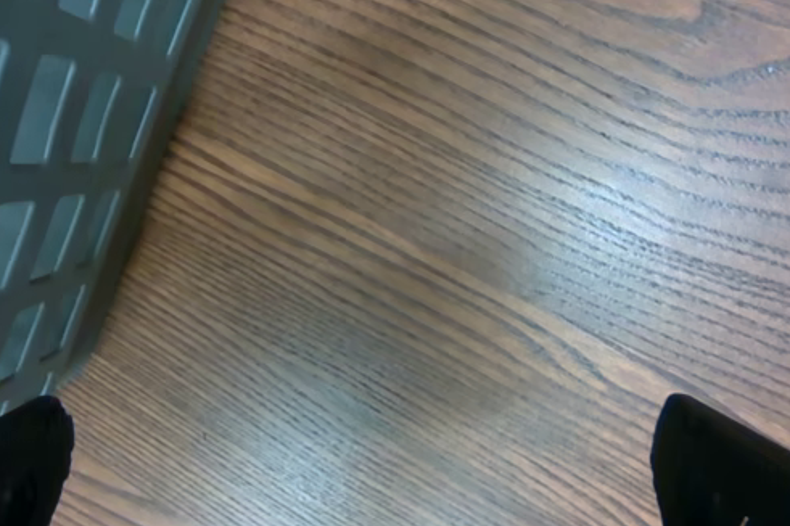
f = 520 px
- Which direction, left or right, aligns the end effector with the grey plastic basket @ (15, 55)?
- Left
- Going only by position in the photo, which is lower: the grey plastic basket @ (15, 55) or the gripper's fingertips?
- The gripper's fingertips
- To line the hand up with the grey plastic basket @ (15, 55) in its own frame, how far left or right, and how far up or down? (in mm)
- 69 millimetres to the left, 60 millimetres up
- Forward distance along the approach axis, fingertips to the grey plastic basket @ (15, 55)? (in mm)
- 44 millimetres
